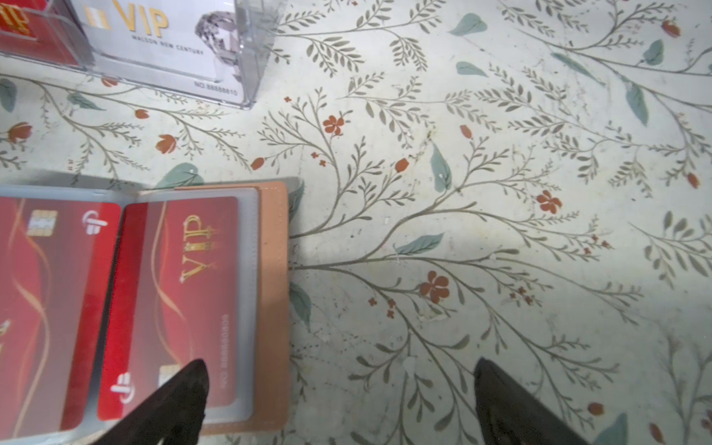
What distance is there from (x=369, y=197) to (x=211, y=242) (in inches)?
3.34

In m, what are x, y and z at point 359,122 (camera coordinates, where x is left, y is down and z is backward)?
(-0.001, -0.059, -0.169)

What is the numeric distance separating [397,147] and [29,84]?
8.60 inches

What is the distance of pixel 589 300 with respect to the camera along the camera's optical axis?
0.16 metres

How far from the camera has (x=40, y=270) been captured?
10.5 cm

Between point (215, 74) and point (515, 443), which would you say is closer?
point (515, 443)

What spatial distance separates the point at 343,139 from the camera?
16.4 centimetres

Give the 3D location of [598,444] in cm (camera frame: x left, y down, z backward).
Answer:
(-11.7, 10.0, -13.7)

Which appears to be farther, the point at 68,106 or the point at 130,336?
the point at 68,106

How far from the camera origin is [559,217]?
0.17 meters

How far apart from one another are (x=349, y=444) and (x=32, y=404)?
0.12 metres

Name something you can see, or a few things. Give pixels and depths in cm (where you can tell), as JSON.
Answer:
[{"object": "tan card holder", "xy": [272, 299], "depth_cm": 12.1}, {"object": "clear acrylic compartment box", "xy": [160, 37]}]

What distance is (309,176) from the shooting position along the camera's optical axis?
0.508 feet

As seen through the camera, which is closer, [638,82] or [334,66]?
[334,66]

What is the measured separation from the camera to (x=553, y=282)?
157 millimetres

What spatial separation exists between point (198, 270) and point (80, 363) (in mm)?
52

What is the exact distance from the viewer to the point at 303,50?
179mm

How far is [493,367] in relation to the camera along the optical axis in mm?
91
